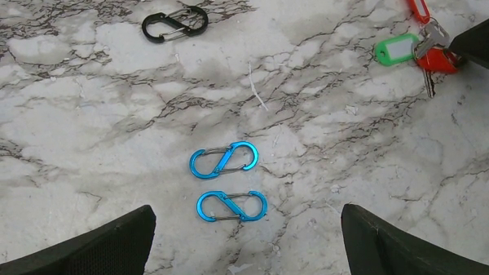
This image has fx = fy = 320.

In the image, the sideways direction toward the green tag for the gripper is right.
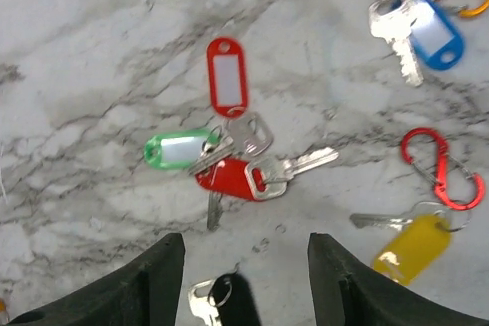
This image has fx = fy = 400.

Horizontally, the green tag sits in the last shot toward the left.
